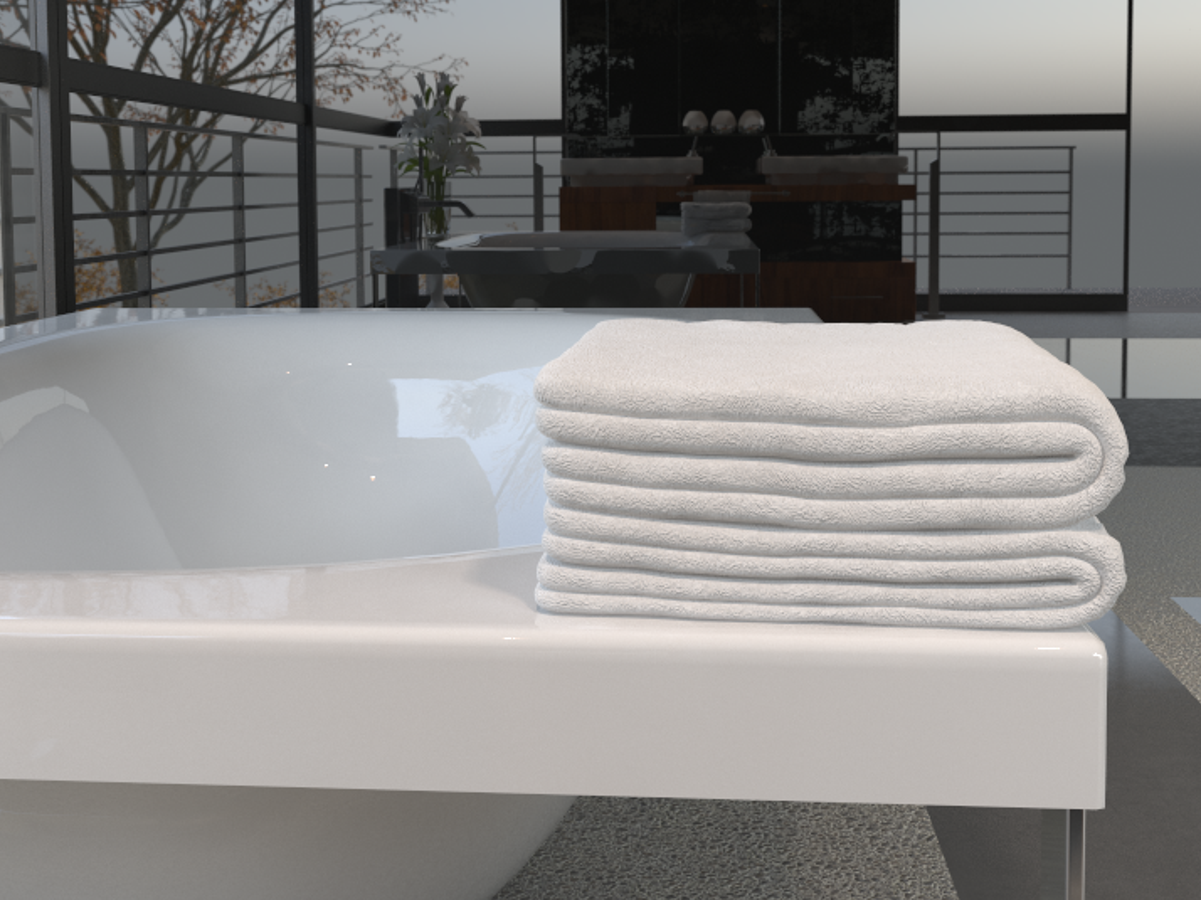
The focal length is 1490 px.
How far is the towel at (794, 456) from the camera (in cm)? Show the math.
Endpoints: (543, 464), (1124, 479)
True size ≈ 35.7 cm
Size in the image = √((1124 − 543)² + (479 − 464)²) = 581 px
Distance = focal length × true size / size in the image = 1490 × 35.7 / 581 = 91.6 cm
